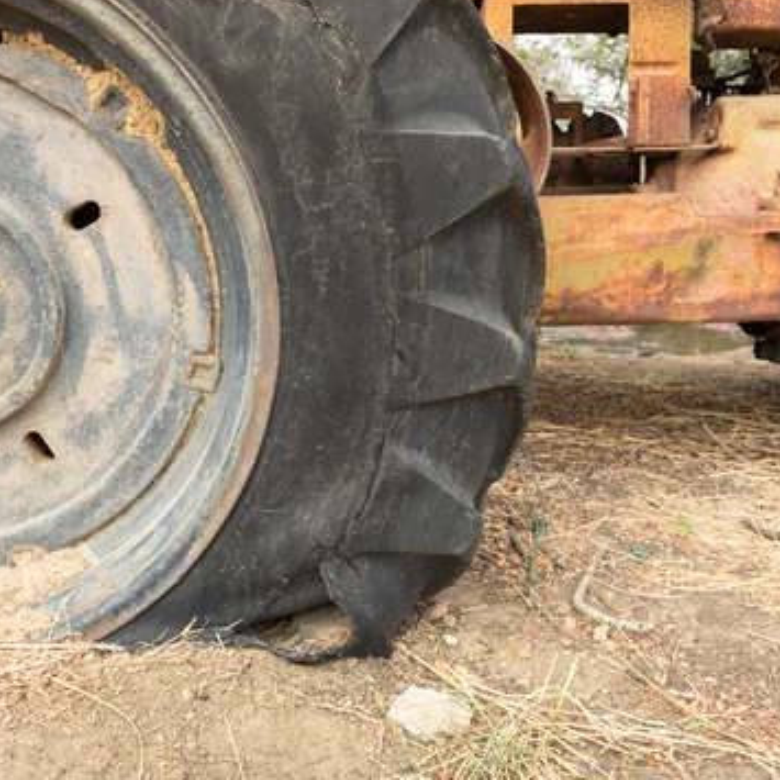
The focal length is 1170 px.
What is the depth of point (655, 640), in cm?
130.0
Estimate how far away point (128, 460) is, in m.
1.23
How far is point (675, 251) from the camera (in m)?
1.52
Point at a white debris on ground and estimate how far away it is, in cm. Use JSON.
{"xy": [431, 712], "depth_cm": 113.2}
